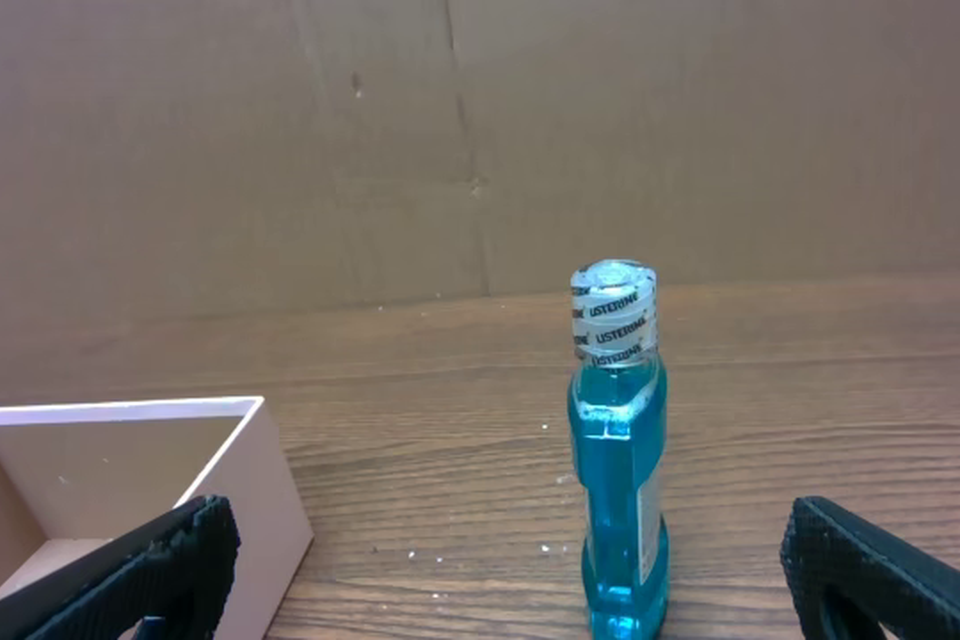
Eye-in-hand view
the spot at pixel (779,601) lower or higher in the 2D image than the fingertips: lower
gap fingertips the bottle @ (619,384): 5 in
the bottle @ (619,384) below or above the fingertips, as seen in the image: above
